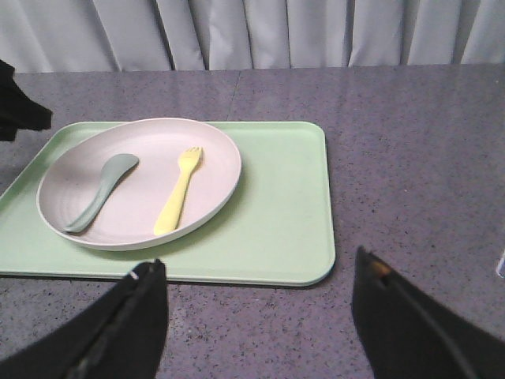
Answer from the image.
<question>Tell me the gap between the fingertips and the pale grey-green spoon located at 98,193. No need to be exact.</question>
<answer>37 centimeters</answer>
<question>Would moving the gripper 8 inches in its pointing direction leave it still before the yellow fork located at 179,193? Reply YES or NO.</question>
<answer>YES</answer>
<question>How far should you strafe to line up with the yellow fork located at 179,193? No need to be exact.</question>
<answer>left 9 centimeters</answer>
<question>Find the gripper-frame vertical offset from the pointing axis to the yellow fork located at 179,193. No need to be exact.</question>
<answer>down 10 centimeters</answer>
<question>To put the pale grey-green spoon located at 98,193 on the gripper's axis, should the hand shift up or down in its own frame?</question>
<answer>down</answer>
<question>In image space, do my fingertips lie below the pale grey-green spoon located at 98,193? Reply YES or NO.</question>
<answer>YES</answer>
